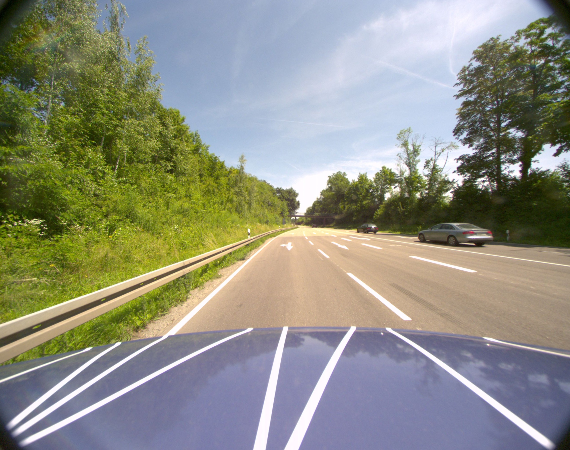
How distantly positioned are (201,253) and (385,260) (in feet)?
28.3

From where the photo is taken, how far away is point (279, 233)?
32.0 metres

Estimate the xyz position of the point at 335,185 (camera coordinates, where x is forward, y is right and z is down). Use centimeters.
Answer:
(7449, 1829, -1565)

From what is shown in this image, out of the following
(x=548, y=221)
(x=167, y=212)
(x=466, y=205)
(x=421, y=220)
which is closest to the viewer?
(x=167, y=212)

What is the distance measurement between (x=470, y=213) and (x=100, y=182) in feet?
106

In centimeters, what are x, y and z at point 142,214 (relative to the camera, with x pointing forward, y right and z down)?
(961, -691, -61)

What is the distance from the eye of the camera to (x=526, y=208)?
17412 mm

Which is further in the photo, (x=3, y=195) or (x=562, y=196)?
(x=562, y=196)

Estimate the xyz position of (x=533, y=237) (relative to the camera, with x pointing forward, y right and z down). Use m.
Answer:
(15.69, 19.37, 0.79)

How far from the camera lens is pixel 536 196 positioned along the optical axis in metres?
17.2

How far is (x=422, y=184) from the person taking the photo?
3301cm

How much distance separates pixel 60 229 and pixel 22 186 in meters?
1.74

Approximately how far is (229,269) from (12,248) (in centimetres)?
532

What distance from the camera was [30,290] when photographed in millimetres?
3992

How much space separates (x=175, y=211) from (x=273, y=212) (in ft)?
167

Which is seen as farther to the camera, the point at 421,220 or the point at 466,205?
the point at 421,220

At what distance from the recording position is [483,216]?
20.9 meters

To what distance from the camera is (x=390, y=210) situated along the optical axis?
40584 mm

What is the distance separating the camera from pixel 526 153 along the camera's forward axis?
18464 millimetres

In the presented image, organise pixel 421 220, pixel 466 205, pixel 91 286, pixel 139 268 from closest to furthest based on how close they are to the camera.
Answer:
pixel 91 286 → pixel 139 268 → pixel 466 205 → pixel 421 220

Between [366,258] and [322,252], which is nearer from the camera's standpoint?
[366,258]

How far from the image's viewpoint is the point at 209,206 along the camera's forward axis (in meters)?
21.1

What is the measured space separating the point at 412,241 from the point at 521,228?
9273 mm
